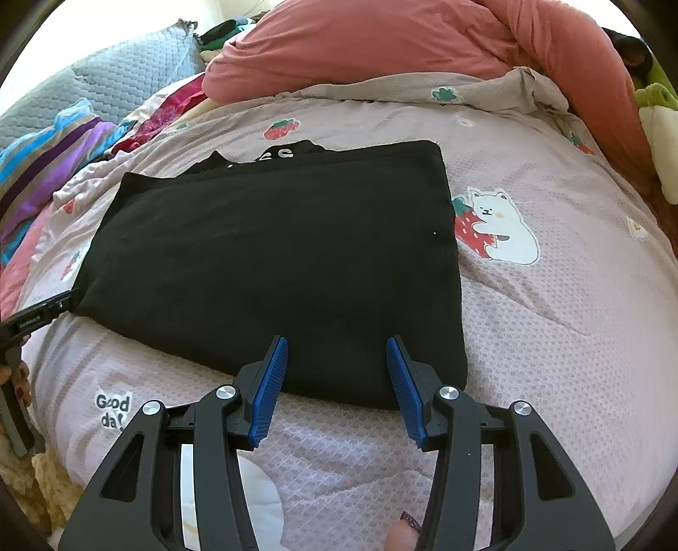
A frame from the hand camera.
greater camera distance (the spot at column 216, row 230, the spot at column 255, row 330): The spot at column 216, row 230.
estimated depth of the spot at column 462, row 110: 31 cm.
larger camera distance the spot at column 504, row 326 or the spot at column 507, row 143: The spot at column 507, row 143.
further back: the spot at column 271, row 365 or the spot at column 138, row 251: The spot at column 138, row 251.
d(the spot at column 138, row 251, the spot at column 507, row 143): 44 cm.
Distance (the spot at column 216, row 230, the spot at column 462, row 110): 39 cm.
